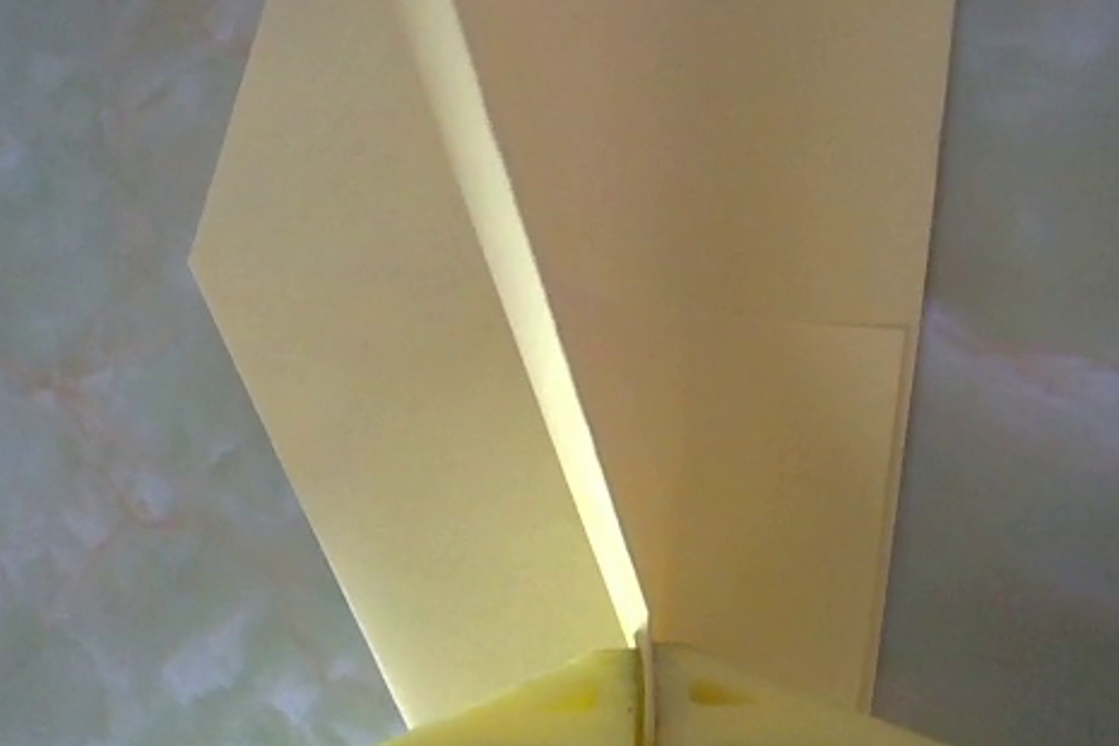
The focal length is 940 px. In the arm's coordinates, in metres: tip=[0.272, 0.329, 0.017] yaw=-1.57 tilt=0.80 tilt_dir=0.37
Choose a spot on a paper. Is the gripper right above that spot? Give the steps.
Paper: at (338, 263)
Where the gripper would land: (658, 687)
Gap right in the picture ≈ -0.043 m
Gap up in the picture ≈ 0.052 m
Picture right, in the arm's axes = (cos(yaw), sin(yaw)) = (cos(-1.57), sin(-1.57)) = (0.001, -1.000)
Picture up, in the arm's axes = (-sin(yaw), cos(yaw)) = (1.000, 0.001)
Move = gap right * picture right + gap up * picture up = -0.043 * (0.001, -1.000) + 0.052 * (1.000, 0.001) = (0.052, 0.043) m
Target = tip + move = (0.272, 0.329) + (0.052, 0.043) = (0.324, 0.372) m
Length of the move = sqrt(0.052^2 + 0.043^2) = 0.067 m
Lined up (within 0.02 m)? 0.067 >= 0.02, so no
